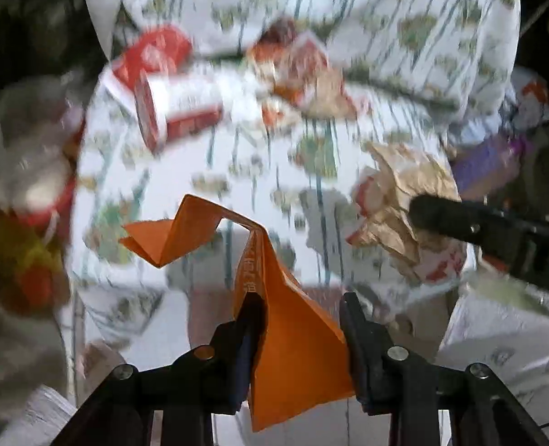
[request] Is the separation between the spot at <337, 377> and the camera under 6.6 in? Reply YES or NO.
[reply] YES
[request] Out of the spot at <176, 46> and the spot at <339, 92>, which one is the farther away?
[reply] the spot at <339, 92>
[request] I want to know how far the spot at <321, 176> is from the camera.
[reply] roughly 13.4 in
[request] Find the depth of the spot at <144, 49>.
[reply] roughly 11.5 in
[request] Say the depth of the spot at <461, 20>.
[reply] roughly 10.4 in
